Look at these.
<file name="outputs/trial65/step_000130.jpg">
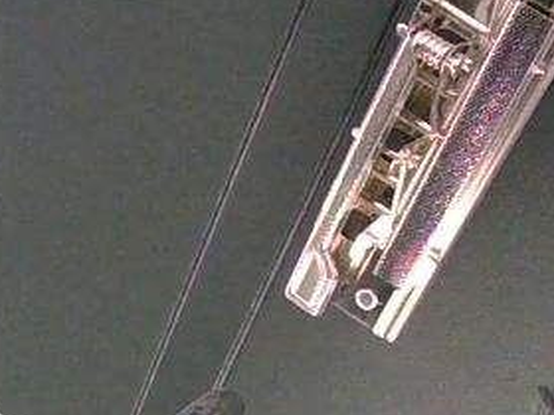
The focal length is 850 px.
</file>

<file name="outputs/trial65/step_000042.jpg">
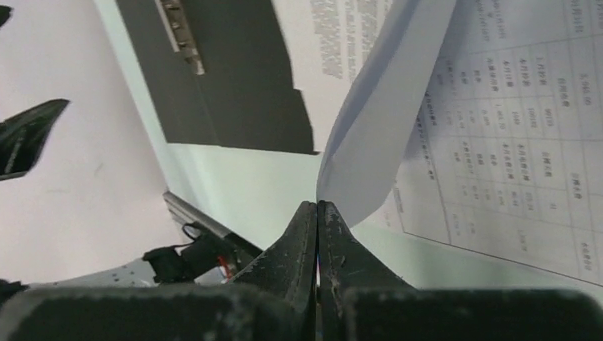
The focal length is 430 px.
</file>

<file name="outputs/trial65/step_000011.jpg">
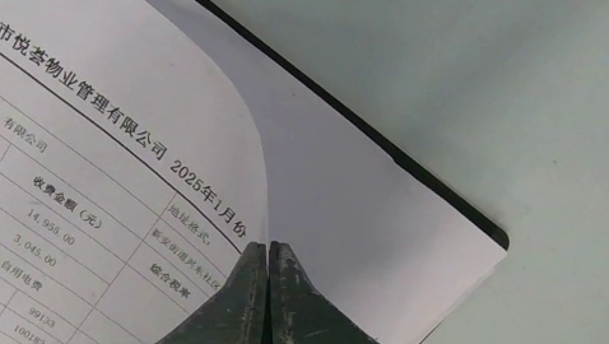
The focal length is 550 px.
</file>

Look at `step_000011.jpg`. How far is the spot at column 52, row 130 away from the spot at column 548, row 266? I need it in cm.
approx 17 cm
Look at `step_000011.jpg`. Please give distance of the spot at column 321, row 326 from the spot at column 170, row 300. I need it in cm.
They're about 11 cm apart.
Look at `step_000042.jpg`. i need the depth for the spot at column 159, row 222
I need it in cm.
112 cm.
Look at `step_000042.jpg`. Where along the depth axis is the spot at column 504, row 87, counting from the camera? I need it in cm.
About 23 cm from the camera.
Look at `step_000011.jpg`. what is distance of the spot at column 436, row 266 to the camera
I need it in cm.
Close to 18 cm.
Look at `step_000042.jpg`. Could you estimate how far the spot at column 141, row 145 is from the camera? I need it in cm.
106 cm, roughly.
